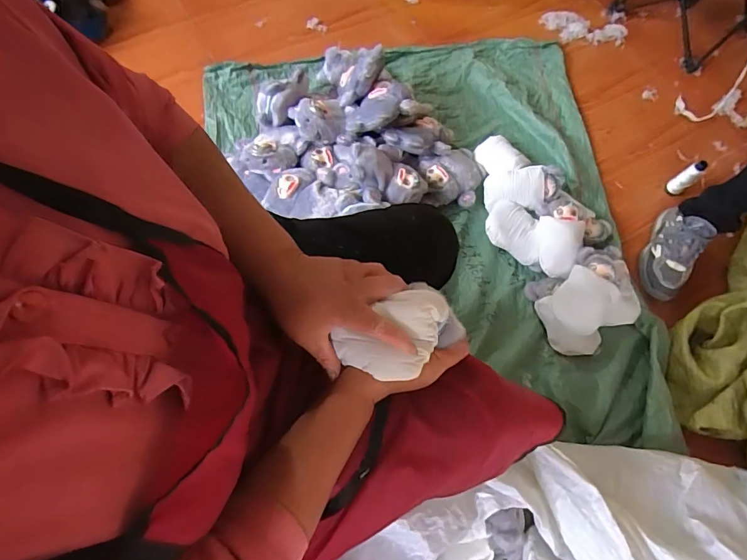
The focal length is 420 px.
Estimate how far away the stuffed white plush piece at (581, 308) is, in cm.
92.6
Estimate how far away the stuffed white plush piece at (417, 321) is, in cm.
40.9
